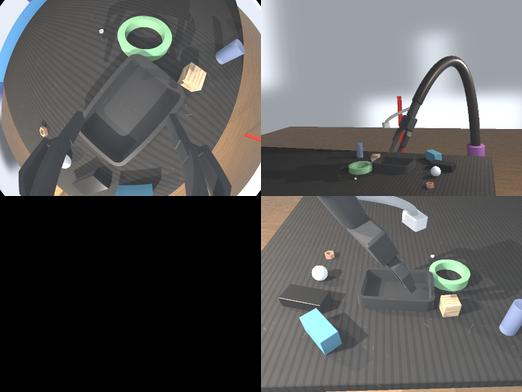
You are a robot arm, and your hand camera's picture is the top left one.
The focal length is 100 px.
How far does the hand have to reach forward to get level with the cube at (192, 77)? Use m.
Roughly 0.046 m ahead of the tips.
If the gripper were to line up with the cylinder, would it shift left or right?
Right, as far as I can tell.
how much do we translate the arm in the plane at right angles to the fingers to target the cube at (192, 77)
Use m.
Slide 0.106 m right and 0.042 m up.
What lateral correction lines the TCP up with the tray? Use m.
Probably 0.007 m right.
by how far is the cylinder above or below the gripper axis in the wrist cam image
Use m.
The cylinder is 0.105 m up.
